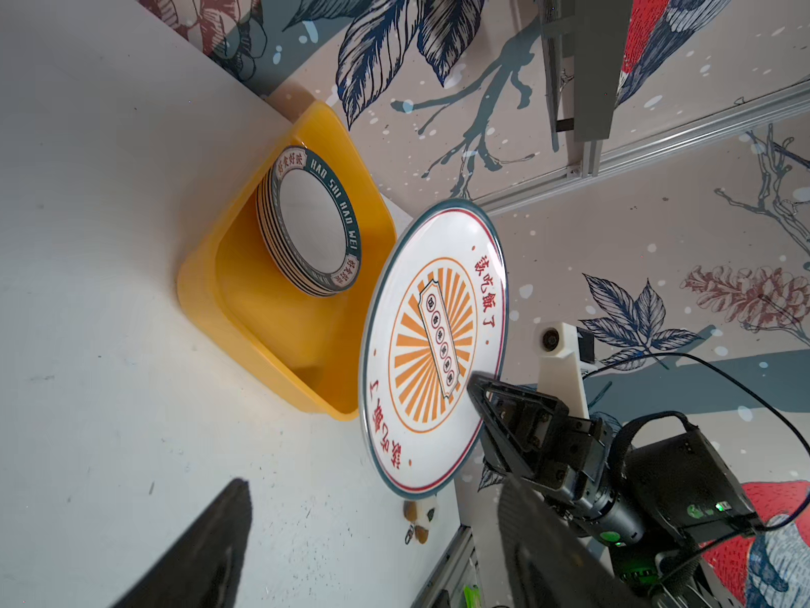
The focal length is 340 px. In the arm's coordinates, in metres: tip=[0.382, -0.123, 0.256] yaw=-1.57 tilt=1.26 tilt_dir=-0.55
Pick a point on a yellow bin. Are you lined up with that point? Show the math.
Yellow bin: at (289, 334)
Where the gripper would land, going straight down: (21, 494)
Offset right in the image ≈ 0.194 m
Offset up in the image ≈ 0.160 m
Image right, in the arm's axes = (cos(yaw), sin(yaw)) = (cos(-1.57), sin(-1.57)) = (0.001, -1.000)
Image up, in the arm's axes = (-sin(yaw), cos(yaw)) = (1.000, 0.001)
Move = offset right × image right + offset up × image up = 0.194 × (0.001, -1.000) + 0.160 × (1.000, 0.001) = (0.160, -0.194) m
Goal = tip + move = (0.382, -0.123) + (0.160, -0.194) = (0.542, -0.317) m
Distance to move = √(0.160² + (-0.194)²) = 0.251 m
Lined up (within 0.02 m)? 0.251 ≥ 0.02, so no
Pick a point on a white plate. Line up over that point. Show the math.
White plate: at (438, 309)
Where the gripper would land, going straight down: (21, 494)
Offset right in the image ≈ 0.107 m
Offset up in the image ≈ 0.101 m
Image right, in the arm's axes = (cos(yaw), sin(yaw)) = (cos(-1.57), sin(-1.57)) = (0.001, -1.000)
Image up, in the arm's axes = (-sin(yaw), cos(yaw)) = (1.000, 0.001)
Move = offset right × image right + offset up × image up = 0.107 × (0.001, -1.000) + 0.101 × (1.000, 0.001) = (0.101, -0.107) m
Goal = tip + move = (0.382, -0.123) + (0.101, -0.107) = (0.483, -0.230) m
Distance to move = √(0.101² + (-0.107)²) = 0.147 m
Lined up before moving (within 0.02 m)? 0.147 ≥ 0.02, so no
